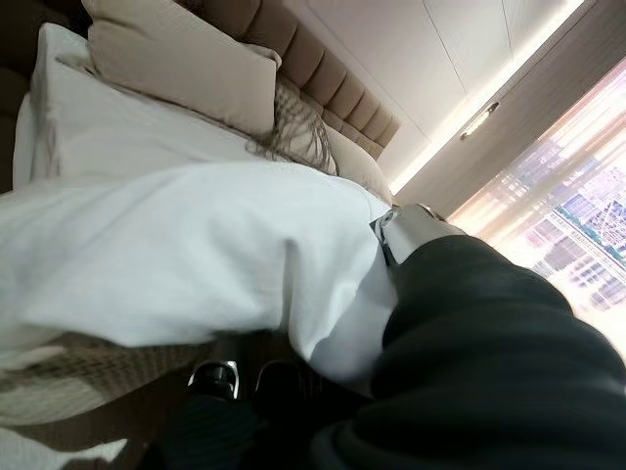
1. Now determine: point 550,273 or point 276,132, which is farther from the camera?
point 550,273
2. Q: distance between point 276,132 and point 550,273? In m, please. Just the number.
2.64
